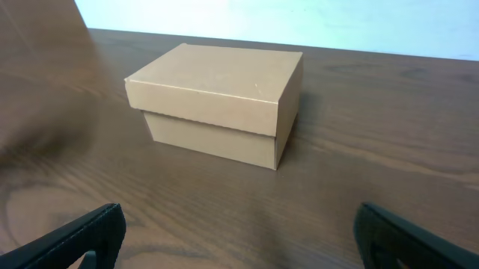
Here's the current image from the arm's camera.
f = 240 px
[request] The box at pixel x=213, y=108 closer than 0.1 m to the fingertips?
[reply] No
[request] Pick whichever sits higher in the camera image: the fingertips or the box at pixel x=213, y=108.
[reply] The box at pixel x=213, y=108
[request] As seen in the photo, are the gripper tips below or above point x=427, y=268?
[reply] Above
